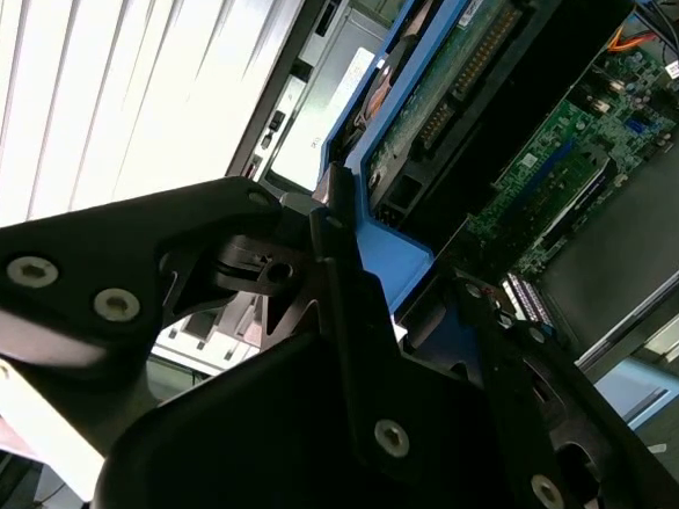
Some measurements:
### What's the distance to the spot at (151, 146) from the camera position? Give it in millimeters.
476 mm.

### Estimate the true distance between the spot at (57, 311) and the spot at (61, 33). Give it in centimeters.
47 cm.

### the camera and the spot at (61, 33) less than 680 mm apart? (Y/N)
Y.

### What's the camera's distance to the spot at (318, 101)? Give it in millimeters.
293 mm.

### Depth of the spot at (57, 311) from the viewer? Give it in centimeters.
6 cm.

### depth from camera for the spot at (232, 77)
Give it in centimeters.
44 cm.

